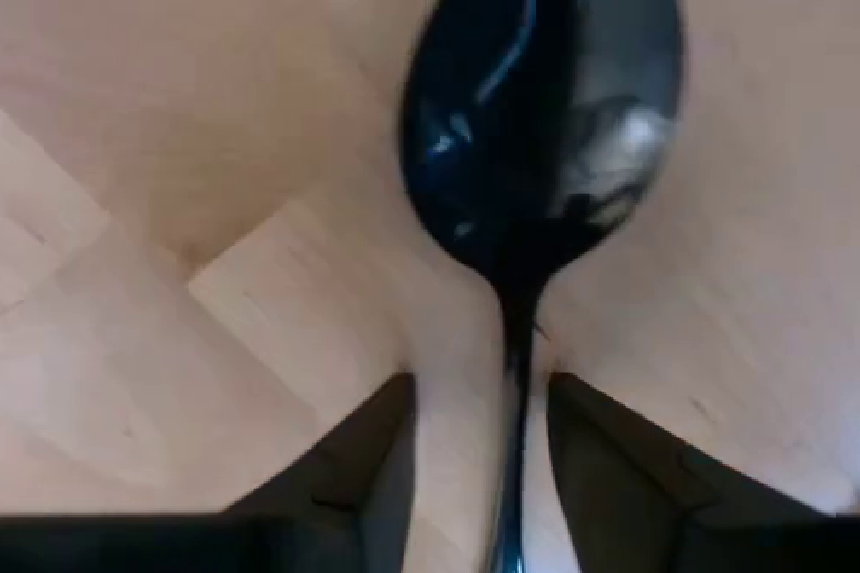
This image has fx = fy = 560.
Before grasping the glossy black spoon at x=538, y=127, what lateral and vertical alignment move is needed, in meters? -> 0.006 right, 0.052 up
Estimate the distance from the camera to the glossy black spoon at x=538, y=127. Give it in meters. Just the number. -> 0.081
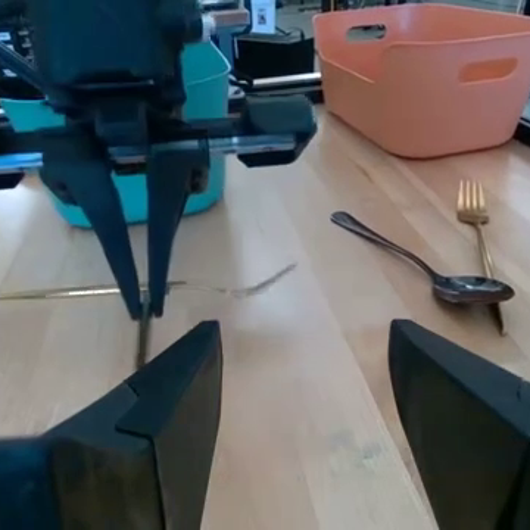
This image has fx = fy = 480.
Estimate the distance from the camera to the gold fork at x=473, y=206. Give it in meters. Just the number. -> 0.400
